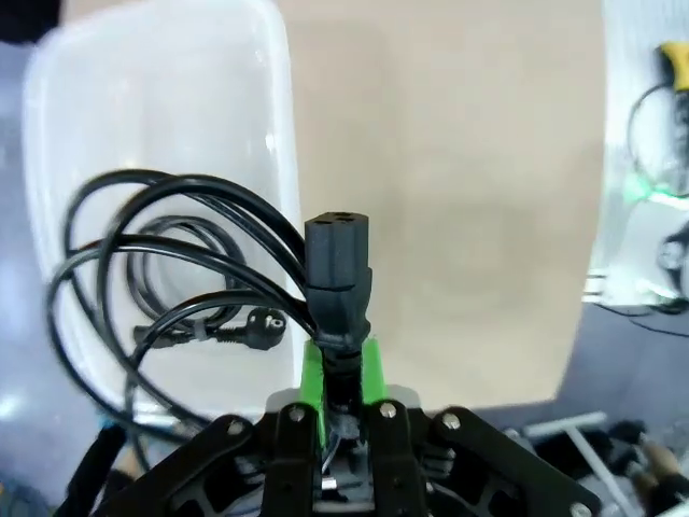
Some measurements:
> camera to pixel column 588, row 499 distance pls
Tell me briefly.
From the viewpoint of this photo, pixel column 588, row 499 is 66 mm away.
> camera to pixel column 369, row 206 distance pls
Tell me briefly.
From the viewpoint of this photo, pixel column 369, row 206 is 364 mm away.
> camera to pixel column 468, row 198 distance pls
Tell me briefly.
From the viewpoint of this photo, pixel column 468, row 198 is 363 mm away.
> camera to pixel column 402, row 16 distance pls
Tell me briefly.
From the viewpoint of this photo, pixel column 402, row 16 is 308 mm away.
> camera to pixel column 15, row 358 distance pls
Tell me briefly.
From the viewpoint of this photo, pixel column 15, row 358 is 1461 mm away.
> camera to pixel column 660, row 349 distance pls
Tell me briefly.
From the viewpoint of this photo, pixel column 660, row 349 is 1450 mm away.
